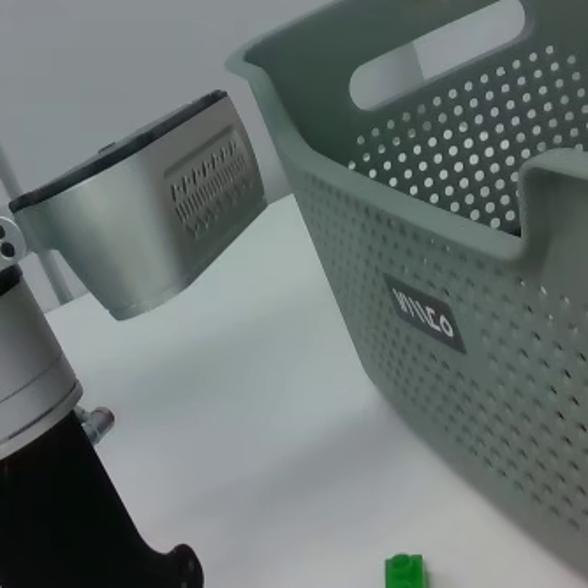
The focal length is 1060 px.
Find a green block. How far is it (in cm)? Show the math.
Location: (404, 585)
Opposite edges: (386, 582), (430, 582)
Apparent span = 430 − 386 = 44 px
Physical span ≈ 1.7 cm
Distance from the camera = focal length × physical span / apparent span = 1060 × 1.7 / 44 = 41.0 cm
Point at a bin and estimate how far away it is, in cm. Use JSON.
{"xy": [544, 277], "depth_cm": 32.1}
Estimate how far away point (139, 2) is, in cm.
80.1
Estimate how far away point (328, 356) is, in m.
0.619
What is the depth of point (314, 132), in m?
0.568
